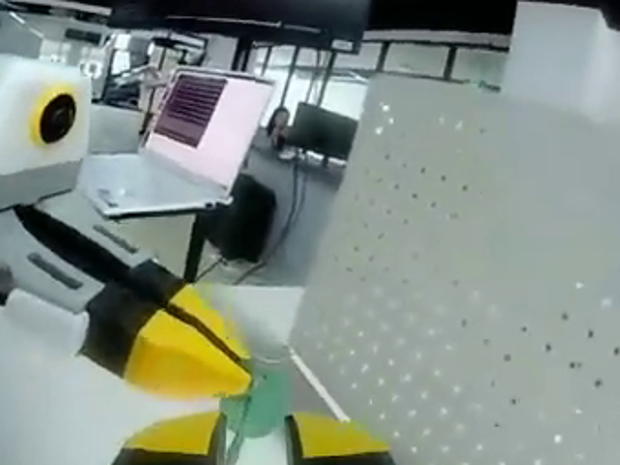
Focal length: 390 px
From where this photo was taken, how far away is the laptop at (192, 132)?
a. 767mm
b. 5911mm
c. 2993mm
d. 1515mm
a
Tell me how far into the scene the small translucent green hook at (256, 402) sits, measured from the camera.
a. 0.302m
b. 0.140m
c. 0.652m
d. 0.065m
b
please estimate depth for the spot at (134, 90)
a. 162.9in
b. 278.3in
a
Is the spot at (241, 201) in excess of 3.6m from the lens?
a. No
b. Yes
a
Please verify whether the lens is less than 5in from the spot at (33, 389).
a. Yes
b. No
b
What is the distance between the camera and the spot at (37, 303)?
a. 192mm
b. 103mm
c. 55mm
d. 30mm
b
